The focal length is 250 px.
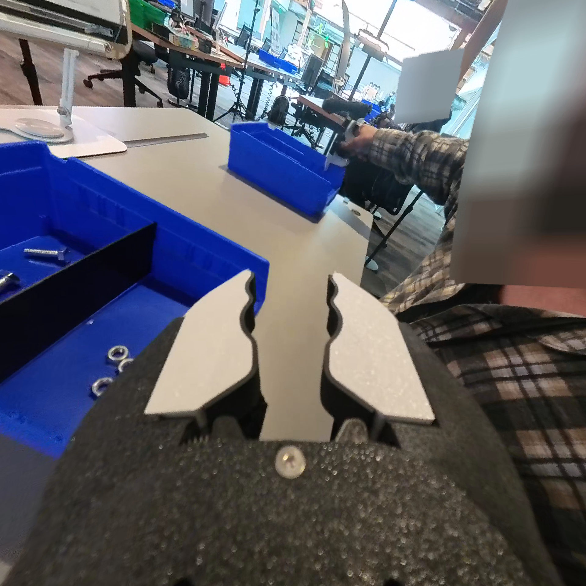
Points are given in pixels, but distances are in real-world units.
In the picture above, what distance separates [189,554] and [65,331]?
284 mm

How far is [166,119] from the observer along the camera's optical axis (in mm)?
719

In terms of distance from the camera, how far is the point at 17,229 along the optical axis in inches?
10.94

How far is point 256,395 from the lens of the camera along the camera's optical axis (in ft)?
0.254

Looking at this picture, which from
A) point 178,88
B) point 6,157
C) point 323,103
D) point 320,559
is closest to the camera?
point 320,559

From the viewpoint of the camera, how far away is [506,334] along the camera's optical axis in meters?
0.261

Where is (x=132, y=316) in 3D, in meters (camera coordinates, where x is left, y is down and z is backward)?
(0.183, 0.026, -0.279)

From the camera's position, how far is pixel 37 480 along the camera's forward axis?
0.567 feet

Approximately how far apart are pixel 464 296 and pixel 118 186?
17.44 inches

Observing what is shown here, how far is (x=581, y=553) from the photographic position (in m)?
0.168

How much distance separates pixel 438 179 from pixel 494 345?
0.451 meters

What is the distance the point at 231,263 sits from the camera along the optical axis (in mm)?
286

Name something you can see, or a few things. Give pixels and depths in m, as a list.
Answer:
- large blue bin (203, 250): 0.286 m
- grey table (304, 241): 0.551 m
- black divider (79, 263): 0.211 m

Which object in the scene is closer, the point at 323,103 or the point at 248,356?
the point at 248,356

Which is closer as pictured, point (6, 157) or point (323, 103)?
point (6, 157)

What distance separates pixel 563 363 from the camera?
21.9 cm

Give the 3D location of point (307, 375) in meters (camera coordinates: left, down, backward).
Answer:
(-0.018, 0.107, -0.317)

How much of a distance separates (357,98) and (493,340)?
4.509 m
